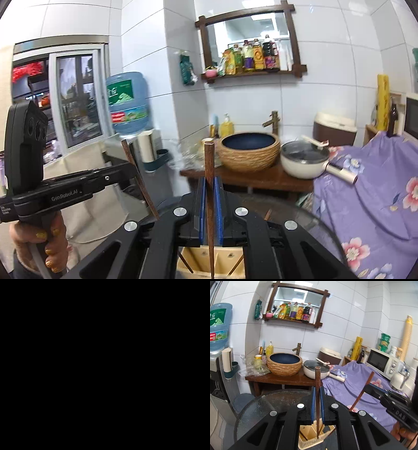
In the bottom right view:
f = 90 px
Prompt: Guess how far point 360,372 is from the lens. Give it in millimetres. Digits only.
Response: 988

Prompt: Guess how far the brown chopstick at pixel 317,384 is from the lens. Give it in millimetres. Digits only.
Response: 119

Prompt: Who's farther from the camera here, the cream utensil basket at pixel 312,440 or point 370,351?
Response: point 370,351

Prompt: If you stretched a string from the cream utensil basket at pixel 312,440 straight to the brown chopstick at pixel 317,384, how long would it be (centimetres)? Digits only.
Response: 26.9

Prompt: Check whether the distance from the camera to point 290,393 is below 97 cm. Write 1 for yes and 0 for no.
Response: 1

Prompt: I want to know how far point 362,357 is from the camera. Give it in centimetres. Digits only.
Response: 108.1

